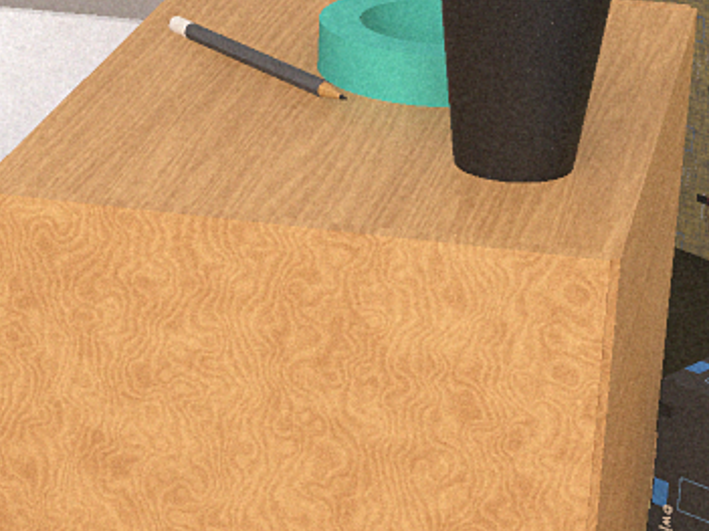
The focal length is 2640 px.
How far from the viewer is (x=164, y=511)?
1107 mm

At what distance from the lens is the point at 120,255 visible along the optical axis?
1070mm

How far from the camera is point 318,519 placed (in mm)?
1094

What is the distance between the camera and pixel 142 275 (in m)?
1.07
